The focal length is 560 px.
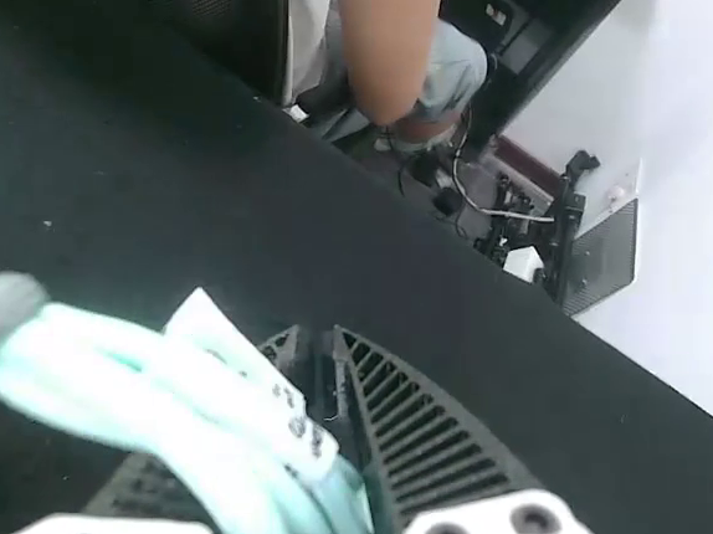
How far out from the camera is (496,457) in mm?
90

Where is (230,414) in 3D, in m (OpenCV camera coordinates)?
(-0.022, 0.026, 0.099)

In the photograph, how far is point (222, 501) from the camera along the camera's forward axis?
0.279 ft

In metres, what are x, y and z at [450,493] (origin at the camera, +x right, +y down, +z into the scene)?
(0.014, 0.035, 0.086)

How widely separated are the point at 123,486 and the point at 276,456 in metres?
0.025

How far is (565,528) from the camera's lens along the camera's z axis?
76mm

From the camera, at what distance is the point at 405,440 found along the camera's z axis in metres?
0.095

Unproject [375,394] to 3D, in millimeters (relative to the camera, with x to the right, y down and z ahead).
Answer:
(4, 25, 108)

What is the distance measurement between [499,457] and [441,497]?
1.2 centimetres

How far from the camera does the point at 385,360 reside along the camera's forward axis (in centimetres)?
11.9

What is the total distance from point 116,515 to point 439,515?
0.152ft

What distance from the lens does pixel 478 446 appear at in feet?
0.303

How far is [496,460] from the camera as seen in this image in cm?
8.9

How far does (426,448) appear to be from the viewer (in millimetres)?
93

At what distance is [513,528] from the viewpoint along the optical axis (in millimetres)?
77

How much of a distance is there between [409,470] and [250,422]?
0.029 meters
